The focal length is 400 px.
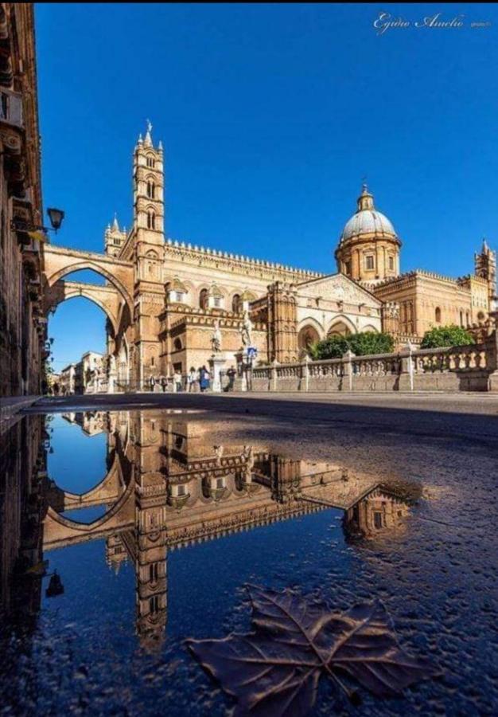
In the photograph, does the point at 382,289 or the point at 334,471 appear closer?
the point at 334,471

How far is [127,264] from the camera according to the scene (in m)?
41.4

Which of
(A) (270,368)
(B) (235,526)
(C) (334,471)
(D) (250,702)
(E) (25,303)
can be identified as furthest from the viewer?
(A) (270,368)

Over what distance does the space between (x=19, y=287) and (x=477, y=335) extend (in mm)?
43300

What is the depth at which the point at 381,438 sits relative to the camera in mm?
3734

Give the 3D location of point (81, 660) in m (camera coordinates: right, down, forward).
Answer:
(-0.29, 0.52, 0.68)

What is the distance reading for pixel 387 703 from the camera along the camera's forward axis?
0.57 m

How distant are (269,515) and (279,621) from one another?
69cm

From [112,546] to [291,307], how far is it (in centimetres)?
3596

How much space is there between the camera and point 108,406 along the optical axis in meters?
10.6

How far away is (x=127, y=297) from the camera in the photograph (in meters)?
40.8

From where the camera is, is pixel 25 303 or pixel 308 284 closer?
pixel 25 303

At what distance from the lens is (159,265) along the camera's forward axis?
39281mm

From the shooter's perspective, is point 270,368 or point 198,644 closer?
point 198,644

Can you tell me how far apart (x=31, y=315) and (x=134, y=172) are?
2730 centimetres

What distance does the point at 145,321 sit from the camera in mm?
37562

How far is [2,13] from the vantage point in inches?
182

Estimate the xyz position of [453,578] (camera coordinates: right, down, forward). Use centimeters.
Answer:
(50, 54, 97)

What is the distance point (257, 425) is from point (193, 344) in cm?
2802

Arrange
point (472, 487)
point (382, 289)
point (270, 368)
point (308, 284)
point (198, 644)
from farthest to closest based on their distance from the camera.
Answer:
point (382, 289) → point (308, 284) → point (270, 368) → point (472, 487) → point (198, 644)

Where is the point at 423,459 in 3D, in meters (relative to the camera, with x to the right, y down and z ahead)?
(1.18, 0.68, 2.67)

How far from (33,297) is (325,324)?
28.2 meters

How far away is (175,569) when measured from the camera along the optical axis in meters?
1.03
